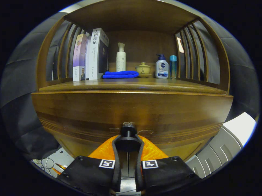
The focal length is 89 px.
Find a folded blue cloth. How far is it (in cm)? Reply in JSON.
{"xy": [120, 74], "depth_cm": 33.0}
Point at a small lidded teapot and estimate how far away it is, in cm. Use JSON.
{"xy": [143, 69], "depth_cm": 37.9}
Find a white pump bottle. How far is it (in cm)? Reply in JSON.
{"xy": [121, 57], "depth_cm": 35.4}
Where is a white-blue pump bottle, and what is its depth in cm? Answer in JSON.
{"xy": [162, 68], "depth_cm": 37.4}
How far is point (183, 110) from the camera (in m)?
0.151
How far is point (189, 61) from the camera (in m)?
0.328
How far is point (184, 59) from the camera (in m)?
0.341
